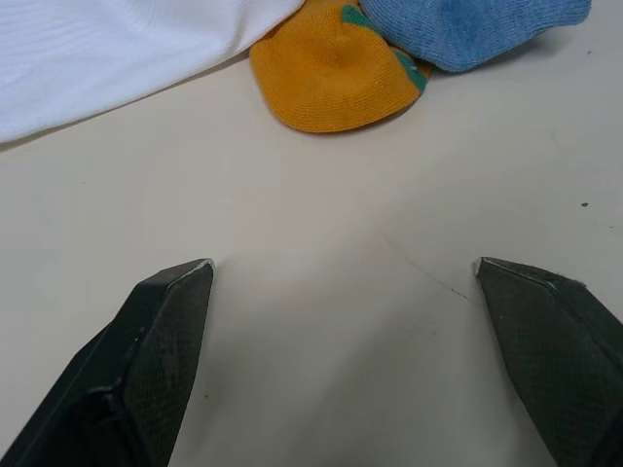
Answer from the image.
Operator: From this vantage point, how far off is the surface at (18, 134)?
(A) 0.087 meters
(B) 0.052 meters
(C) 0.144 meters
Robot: C
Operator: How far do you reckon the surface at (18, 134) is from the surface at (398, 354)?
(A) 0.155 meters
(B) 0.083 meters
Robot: A
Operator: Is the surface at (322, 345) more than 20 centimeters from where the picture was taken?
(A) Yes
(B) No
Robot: B
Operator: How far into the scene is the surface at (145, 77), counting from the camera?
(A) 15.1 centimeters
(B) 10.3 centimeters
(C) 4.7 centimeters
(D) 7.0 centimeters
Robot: A
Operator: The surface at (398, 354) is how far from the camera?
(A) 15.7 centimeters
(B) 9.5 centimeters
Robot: B
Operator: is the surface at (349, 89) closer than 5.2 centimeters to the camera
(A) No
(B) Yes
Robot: A
